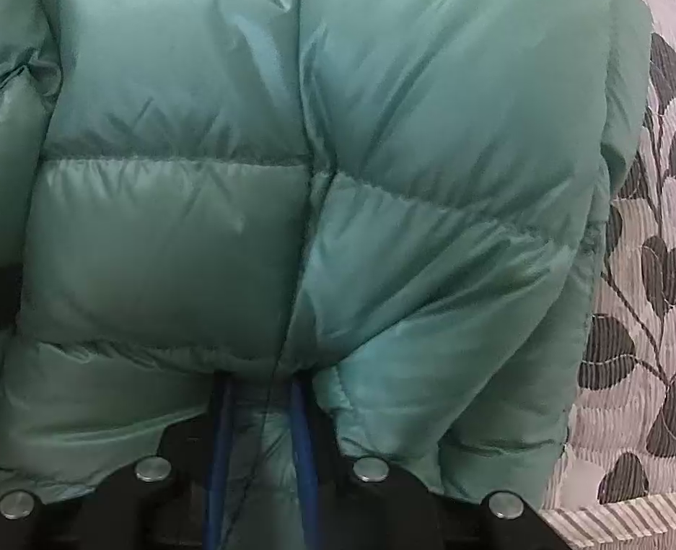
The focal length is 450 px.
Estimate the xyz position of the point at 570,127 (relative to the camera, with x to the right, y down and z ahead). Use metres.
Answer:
(0.050, -0.030, 0.080)

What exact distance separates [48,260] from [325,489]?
0.301ft

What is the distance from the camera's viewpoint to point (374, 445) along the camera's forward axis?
9.6 centimetres

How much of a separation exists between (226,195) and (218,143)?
13 millimetres

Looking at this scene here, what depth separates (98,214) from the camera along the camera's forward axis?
98mm

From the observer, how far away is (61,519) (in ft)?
0.198

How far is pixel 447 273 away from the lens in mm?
88

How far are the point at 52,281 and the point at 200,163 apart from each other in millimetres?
53

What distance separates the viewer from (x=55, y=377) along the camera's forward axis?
102 mm

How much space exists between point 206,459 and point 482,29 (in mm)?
105

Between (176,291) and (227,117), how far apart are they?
0.140 feet

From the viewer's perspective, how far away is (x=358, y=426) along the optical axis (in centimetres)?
9.8

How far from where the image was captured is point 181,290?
99 millimetres

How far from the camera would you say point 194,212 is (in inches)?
3.77

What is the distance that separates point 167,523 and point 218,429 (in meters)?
0.029

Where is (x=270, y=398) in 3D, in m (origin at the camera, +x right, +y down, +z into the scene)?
(-0.017, 0.032, 0.111)

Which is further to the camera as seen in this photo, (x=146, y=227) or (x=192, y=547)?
(x=146, y=227)

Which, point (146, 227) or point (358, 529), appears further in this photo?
point (146, 227)

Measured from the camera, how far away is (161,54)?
93 millimetres

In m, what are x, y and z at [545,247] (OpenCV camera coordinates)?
(0.044, -0.006, 0.086)
